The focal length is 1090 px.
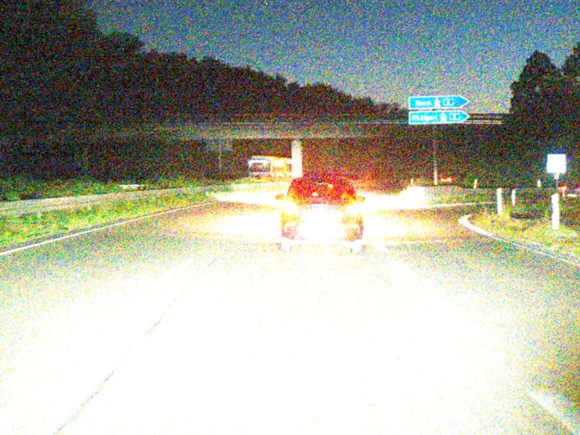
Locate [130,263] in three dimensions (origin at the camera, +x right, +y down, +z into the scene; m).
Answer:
(-2.68, 0.73, 18.51)

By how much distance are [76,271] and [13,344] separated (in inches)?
279

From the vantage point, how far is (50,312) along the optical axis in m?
12.0

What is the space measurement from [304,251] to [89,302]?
9797 mm

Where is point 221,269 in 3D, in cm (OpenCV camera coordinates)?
(-109, 79, 1759)

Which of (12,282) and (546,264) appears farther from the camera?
(546,264)

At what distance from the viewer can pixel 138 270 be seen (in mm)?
17172

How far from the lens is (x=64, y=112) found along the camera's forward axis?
76.9m

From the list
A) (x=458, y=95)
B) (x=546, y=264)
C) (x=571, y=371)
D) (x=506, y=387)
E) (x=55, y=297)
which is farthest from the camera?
(x=458, y=95)

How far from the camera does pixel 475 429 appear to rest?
6.81m

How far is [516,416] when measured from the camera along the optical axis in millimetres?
7171

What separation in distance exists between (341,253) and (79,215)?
469 inches

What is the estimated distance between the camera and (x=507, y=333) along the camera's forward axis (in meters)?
11.0

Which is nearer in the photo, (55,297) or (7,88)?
(55,297)

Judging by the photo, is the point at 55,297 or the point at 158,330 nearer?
the point at 158,330

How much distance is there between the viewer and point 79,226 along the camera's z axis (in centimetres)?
2898

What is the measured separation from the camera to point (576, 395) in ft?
25.8

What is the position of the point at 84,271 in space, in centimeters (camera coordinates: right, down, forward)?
(-314, 78, 1684)

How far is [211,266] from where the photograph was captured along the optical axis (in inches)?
711

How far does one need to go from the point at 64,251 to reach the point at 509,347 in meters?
12.7

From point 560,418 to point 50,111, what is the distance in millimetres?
72942

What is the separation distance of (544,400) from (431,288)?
752cm

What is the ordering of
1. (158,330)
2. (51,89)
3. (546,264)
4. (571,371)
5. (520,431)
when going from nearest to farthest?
(520,431)
(571,371)
(158,330)
(546,264)
(51,89)
